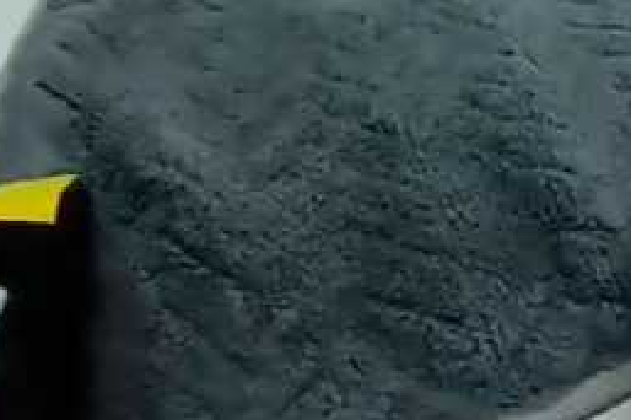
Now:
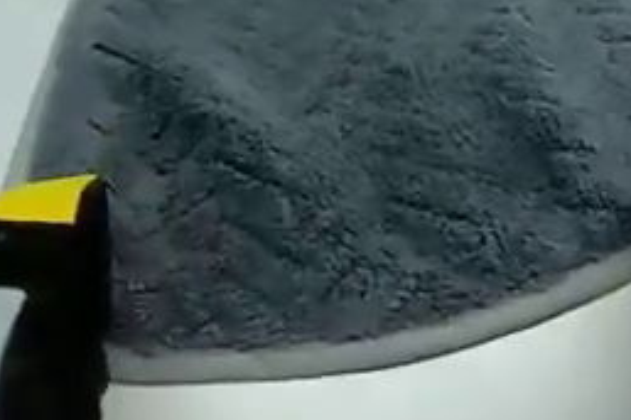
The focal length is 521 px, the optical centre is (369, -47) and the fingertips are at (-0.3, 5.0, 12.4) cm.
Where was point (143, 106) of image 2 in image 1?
[85, 162]
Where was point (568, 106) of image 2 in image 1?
[582, 175]
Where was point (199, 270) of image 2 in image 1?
[135, 368]
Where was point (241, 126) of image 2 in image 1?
[190, 197]
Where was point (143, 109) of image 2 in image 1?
[85, 164]
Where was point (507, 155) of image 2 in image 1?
[508, 236]
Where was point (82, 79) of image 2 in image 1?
[21, 124]
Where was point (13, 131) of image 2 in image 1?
out of view
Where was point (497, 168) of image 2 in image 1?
[496, 252]
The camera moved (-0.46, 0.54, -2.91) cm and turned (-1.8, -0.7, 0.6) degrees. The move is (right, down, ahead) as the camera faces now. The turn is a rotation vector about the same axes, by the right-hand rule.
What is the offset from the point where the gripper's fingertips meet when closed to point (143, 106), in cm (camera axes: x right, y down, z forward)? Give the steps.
Same point in image 1: (85, 162)
Lens distortion: too large to triangulate
Depth by eye ≈ 15.6 cm
Right of the camera ≈ -7.5 cm
Down from the camera ≈ 5.1 cm
From the fingertips = (right, down, depth) - fingertips = (-7.5, 5.1, 15.6) - (-0.3, 5.0, 12.4) = (-7.2, 0.1, 3.2) cm
Between the fingers? no
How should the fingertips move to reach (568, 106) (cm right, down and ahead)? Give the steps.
Same point in image 1: (582, 175)
Lens distortion: too large to triangulate
Depth by eye ≈ 14.8 cm
Right of the camera ≈ 6.1 cm
Down from the camera ≈ 4.8 cm
From the fingertips = (right, down, depth) - fingertips = (6.1, 4.8, 14.8) - (-0.3, 5.0, 12.4) = (6.4, -0.2, 2.4) cm
Between the fingers? no
